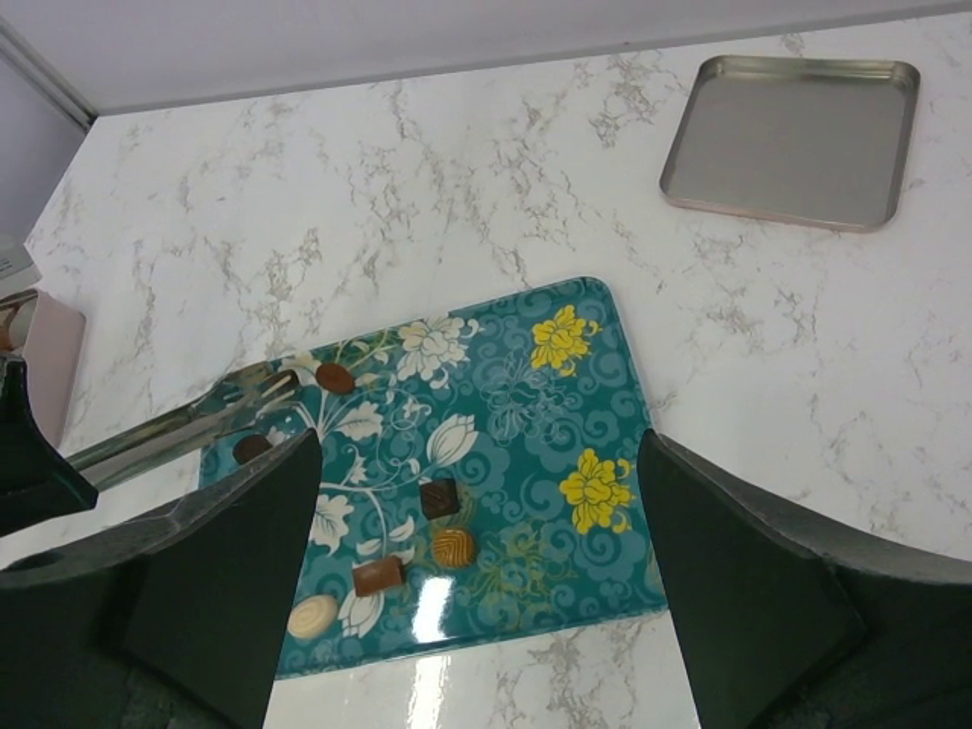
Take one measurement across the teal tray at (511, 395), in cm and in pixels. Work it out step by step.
Physical span: about 26.5 cm
Opposite edges: (423, 321), (480, 641)
Span in pixels = sqrt((480 - 423)^2 + (641 - 321)^2) = 325 px
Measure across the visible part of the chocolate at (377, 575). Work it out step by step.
Physical span: about 3.9 cm
Opposite edges: (354, 583), (403, 567)
Span in pixels = sqrt((403 - 354)^2 + (583 - 567)^2) = 52 px
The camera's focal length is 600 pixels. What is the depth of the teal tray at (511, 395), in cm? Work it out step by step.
Depth = focal length * physical span / span in pixels = 600 * 26.5 / 325 = 48.9 cm
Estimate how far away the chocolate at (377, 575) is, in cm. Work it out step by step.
Depth = focal length * physical span / span in pixels = 600 * 3.9 / 52 = 45.0 cm
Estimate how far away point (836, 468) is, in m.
0.398
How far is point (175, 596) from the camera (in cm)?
8.0
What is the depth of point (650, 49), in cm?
62.7
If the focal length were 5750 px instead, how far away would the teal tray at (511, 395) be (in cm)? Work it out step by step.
Depth = focal length * physical span / span in pixels = 5750 * 26.5 / 325 = 468.8 cm
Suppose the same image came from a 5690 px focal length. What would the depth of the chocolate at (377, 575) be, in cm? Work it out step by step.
Depth = focal length * physical span / span in pixels = 5690 * 3.9 / 52 = 426.8 cm
